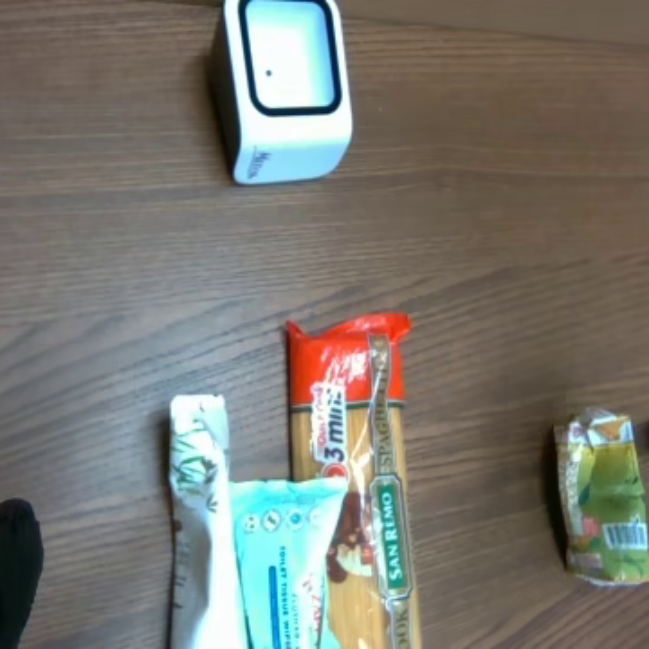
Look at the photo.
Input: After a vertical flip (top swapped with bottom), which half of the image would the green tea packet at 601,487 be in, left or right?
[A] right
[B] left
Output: A
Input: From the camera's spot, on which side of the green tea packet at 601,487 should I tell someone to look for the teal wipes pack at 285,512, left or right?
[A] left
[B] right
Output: A
